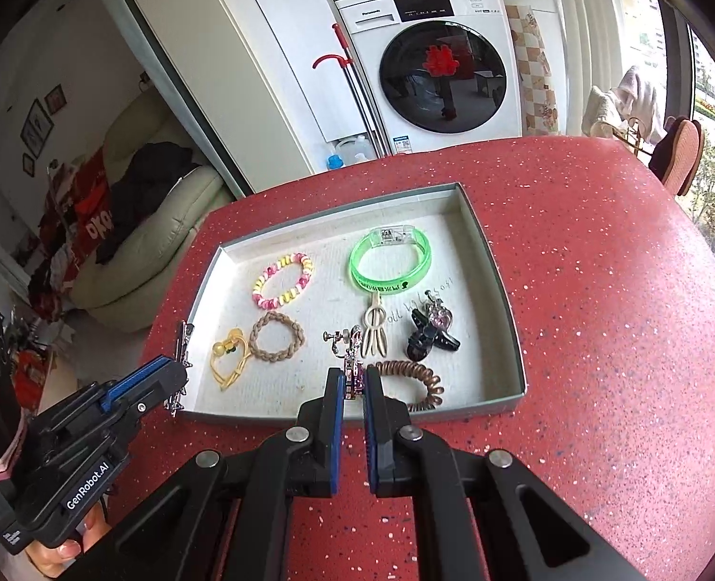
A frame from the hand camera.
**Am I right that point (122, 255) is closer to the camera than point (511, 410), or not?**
no

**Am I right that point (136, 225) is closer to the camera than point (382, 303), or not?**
no

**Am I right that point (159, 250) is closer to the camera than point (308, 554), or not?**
no

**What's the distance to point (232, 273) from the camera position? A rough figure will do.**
I'd estimate 0.35 m.

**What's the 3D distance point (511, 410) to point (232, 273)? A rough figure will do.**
Just about 0.34 m.

